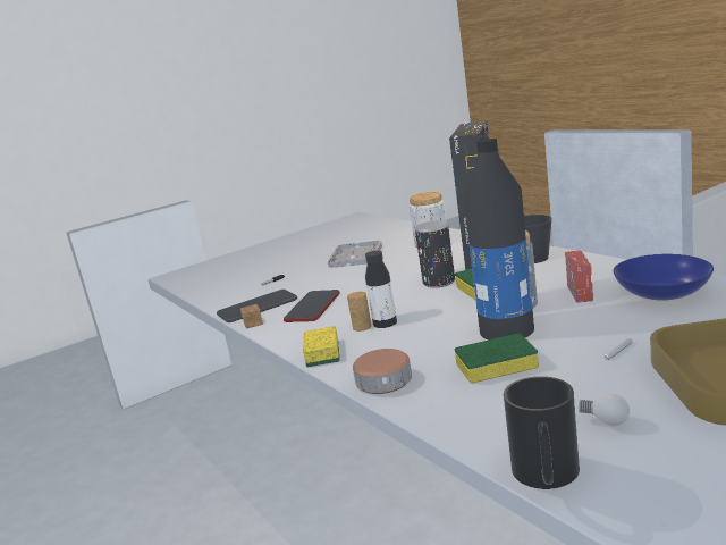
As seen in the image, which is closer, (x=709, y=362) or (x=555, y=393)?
(x=555, y=393)

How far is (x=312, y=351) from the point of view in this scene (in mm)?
1100

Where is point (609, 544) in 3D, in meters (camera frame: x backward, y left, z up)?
(-0.637, -0.230, -0.253)

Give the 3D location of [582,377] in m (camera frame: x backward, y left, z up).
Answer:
(-0.935, -0.300, -0.143)

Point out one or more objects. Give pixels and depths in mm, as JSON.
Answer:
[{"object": "box", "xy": [579, 276], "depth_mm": 1161}, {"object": "cube", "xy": [251, 316], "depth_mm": 1312}, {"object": "can", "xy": [382, 370], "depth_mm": 974}, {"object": "sponge", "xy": [496, 358], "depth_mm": 968}]

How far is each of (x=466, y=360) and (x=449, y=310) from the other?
268mm

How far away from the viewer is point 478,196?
101.5 centimetres

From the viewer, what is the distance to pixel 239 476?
2.197 m

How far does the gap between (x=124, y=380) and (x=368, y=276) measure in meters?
1.906

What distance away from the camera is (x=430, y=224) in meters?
1.353

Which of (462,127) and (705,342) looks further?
(462,127)

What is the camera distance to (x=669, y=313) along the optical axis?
1.077 meters

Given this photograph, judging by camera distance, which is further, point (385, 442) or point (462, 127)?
point (385, 442)

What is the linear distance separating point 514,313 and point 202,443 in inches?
66.14

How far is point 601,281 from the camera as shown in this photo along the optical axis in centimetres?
125.2

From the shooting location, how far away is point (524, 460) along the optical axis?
72.7 cm

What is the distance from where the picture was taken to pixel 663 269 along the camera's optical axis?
1.205m

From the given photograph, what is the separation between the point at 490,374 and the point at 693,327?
0.942 feet
